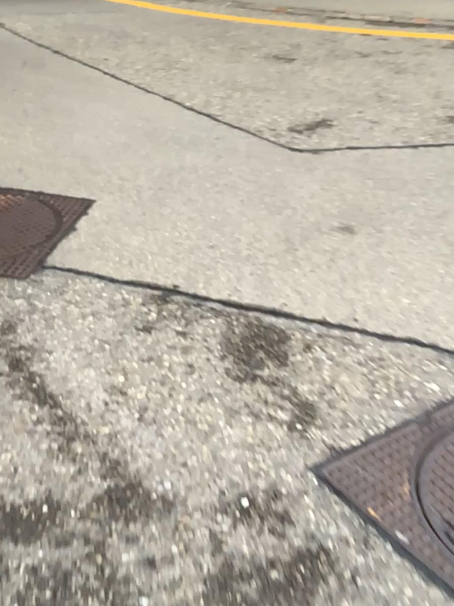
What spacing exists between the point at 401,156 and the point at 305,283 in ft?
4.90

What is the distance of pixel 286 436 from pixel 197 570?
0.51 m

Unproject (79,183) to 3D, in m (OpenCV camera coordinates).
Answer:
(-0.66, -0.53, 3.57)

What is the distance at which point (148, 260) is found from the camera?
297 cm

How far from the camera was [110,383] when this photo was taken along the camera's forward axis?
2344 millimetres

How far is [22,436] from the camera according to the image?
2.12 meters

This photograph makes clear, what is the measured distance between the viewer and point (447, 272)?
3012mm

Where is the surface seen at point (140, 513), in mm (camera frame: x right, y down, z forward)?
(-198, 479, 1910)

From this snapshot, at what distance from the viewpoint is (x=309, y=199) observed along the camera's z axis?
356 centimetres

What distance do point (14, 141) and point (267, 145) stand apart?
1.28m

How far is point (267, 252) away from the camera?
308cm

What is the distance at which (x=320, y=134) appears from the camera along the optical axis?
171 inches

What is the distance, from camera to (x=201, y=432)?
2172 mm

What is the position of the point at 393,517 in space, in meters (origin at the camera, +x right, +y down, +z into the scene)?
(0.38, 0.49, 1.95)

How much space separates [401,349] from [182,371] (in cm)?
68

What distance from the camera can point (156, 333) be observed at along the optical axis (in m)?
2.58
